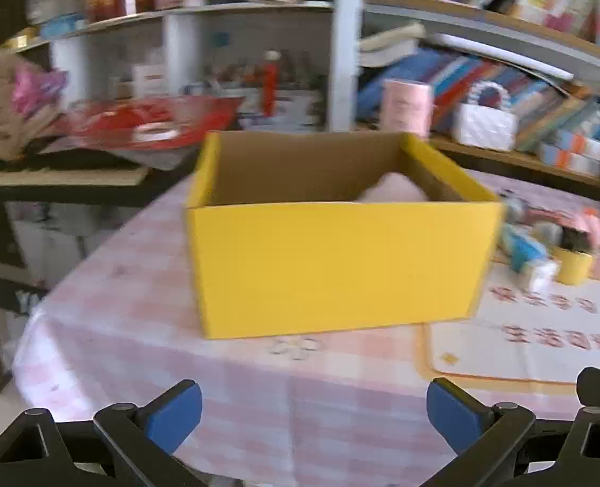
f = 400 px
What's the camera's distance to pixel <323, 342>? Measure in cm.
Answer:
31.9
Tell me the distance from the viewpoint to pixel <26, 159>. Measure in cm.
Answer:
73.3
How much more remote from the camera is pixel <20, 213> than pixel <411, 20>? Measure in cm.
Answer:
44.4
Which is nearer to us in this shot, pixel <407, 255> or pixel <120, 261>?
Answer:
pixel <407, 255>
